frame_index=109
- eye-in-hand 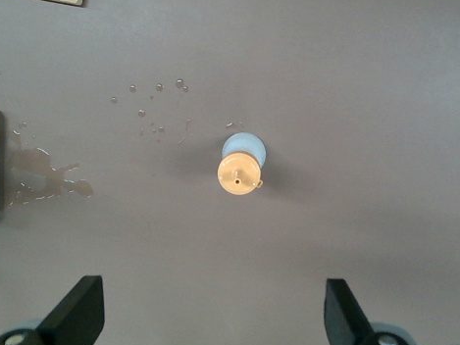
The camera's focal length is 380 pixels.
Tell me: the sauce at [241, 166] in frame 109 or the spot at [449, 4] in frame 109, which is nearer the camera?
sauce at [241, 166] in frame 109
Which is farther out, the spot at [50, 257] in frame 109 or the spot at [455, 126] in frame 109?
spot at [50, 257] in frame 109
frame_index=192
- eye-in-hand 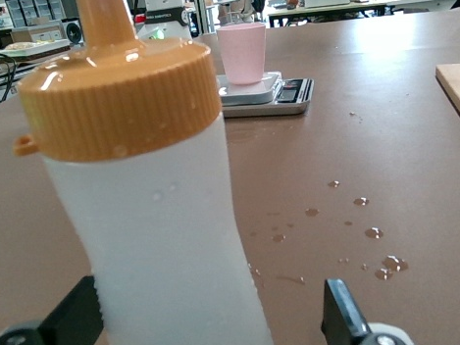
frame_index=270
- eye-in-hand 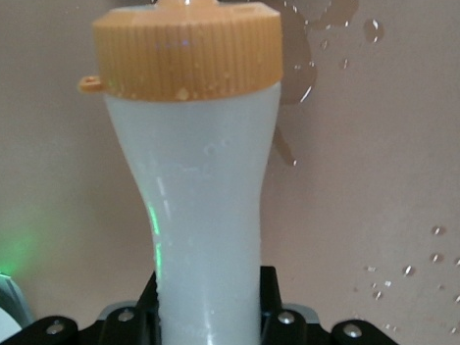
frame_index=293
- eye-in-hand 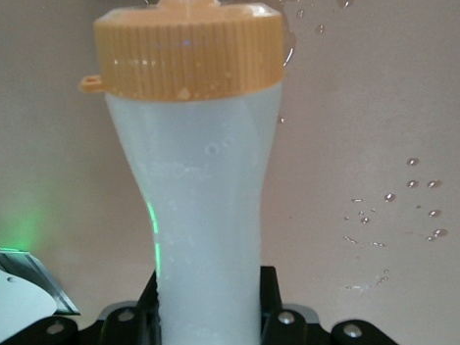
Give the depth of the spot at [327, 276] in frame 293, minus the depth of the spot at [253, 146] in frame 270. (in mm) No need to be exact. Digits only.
382
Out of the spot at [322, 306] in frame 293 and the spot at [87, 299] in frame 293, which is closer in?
spot at [322, 306] in frame 293
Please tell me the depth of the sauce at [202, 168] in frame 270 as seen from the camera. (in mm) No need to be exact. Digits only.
104
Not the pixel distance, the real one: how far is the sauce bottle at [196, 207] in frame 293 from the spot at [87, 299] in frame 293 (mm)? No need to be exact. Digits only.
599
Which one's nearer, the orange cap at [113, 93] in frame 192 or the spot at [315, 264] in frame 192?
orange cap at [113, 93] in frame 192
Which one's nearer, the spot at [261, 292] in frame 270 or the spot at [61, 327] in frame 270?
spot at [61, 327] in frame 270
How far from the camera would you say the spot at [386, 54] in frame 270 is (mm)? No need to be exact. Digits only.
237
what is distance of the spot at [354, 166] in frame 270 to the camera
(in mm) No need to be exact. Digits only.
288
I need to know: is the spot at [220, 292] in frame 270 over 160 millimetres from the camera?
no
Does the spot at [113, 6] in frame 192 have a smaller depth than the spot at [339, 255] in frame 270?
yes
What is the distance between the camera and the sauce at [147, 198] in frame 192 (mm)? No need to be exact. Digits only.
104
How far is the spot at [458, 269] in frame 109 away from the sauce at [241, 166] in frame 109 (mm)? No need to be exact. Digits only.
443
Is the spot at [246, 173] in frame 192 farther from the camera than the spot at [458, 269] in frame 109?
no
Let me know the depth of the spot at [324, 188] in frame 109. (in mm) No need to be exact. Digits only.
624
